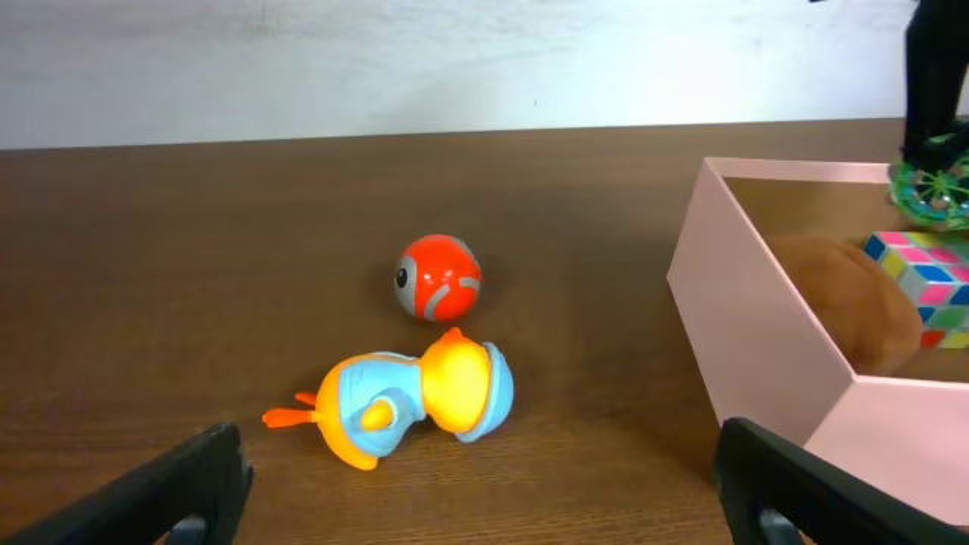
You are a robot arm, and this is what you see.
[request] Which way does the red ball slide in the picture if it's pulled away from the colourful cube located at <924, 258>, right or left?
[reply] left
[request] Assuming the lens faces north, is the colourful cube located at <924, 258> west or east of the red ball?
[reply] east
